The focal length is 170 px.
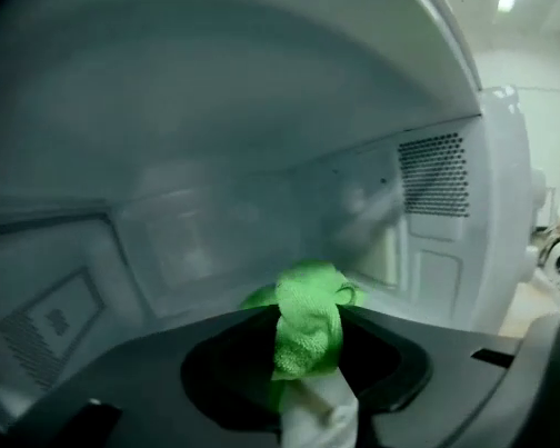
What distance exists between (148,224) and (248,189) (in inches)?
6.04

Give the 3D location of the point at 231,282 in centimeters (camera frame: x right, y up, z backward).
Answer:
(-8.0, -9.6, -26.7)

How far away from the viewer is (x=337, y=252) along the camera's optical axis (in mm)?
213

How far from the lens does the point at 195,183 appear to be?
0.223 meters

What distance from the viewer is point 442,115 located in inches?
2.24

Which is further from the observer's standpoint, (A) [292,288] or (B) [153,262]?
(B) [153,262]

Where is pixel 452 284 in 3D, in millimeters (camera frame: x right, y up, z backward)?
(128, -47, -84)

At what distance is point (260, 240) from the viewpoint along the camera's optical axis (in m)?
0.278

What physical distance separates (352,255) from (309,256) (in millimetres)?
107

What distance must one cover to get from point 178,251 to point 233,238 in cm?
8.5

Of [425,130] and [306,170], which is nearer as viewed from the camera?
[425,130]

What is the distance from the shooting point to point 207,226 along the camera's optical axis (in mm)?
244

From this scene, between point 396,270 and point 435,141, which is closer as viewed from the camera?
point 435,141

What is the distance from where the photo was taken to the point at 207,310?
8.77 inches

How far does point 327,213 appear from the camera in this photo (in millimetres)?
212

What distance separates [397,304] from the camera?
13.9 cm

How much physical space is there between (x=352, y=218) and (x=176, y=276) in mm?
258

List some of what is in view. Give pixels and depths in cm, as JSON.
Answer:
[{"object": "green cloth", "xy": [309, 315], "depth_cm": 8.5}]
